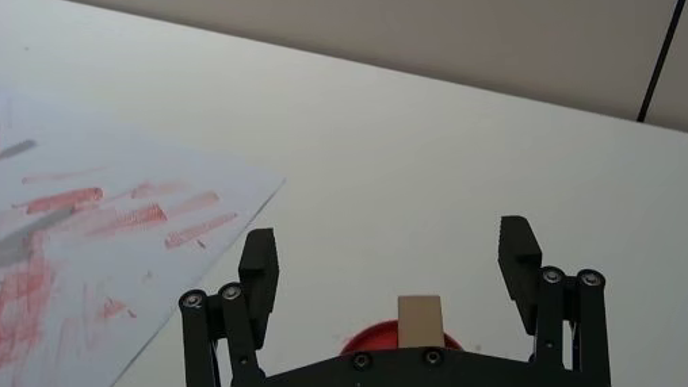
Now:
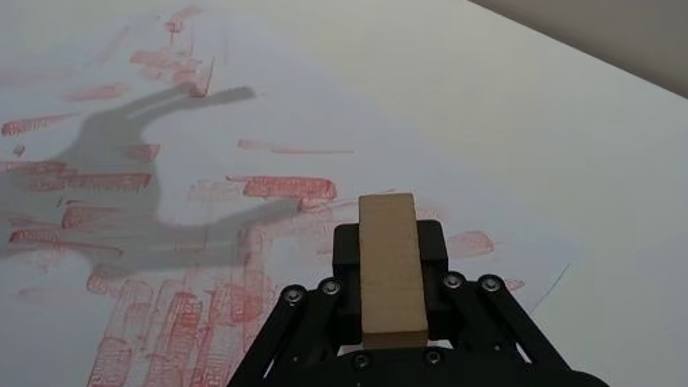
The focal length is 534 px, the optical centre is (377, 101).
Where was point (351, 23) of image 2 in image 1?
[119, 72]
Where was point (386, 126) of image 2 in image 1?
[144, 140]
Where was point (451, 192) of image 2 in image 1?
[192, 172]
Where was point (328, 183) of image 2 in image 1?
[96, 189]
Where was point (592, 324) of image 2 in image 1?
[285, 226]
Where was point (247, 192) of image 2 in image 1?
[29, 212]
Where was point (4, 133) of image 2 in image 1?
out of view
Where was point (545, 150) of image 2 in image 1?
[266, 127]
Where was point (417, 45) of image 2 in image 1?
[174, 76]
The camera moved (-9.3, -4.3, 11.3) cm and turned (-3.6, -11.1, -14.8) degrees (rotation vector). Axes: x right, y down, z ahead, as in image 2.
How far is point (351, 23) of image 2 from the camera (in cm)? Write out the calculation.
Same point in image 1: (119, 72)
Lens distortion: small
Corrected for the turn = (119, 72) rotated by (3.6, 11.1, 14.8) degrees = (253, -7)
Disparity in x = 253 − 351 = -98 px
Pixels from centre = 253 − 377 = -124 px
Depth = (focal length × move right − pixels from centre × move ahead) / disparity = (534 × (-9.3) − (-124) × 11.3) / (-98) = (-4966.2 − (-1401.2)) / (-98) = -3565 / (-98) = 36.4 cm
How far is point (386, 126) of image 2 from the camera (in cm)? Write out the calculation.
Same point in image 1: (144, 140)
Lens distortion: small
Corrected for the turn = (144, 140) rotated by (3.6, 11.1, 14.8) degrees = (260, 61)
Disparity in x = 260 − 386 = -126 px
Pixels from centre = 260 − 377 = -117 px
Depth = (focal length × move right − pixels from centre × move ahead) / disparity = (534 × (-9.3) − (-117) × 11.3) / (-126) = (-4966.2 − (-1322.1)) / (-126) = -3644.1 / (-126) = 28.9 cm
